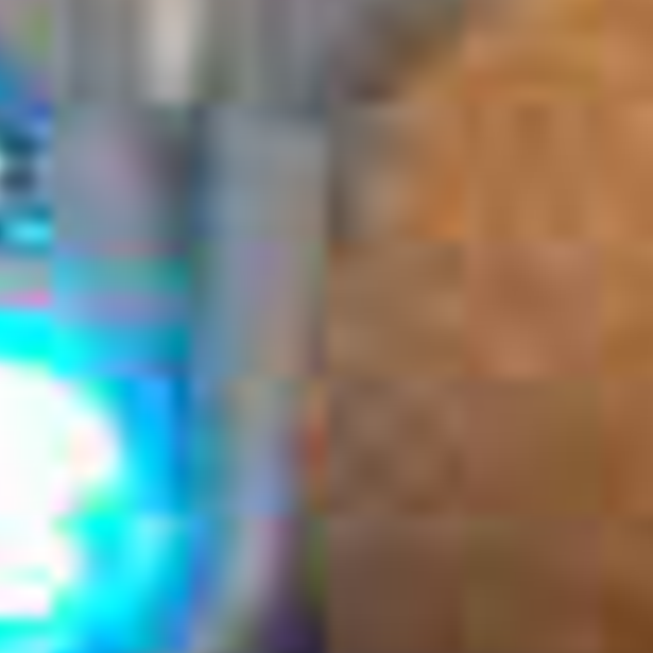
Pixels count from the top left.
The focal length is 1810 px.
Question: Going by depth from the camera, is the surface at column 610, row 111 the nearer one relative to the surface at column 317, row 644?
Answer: nope

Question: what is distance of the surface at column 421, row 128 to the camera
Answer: 27.4 cm

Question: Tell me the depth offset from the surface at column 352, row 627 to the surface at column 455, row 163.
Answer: 4.6 cm

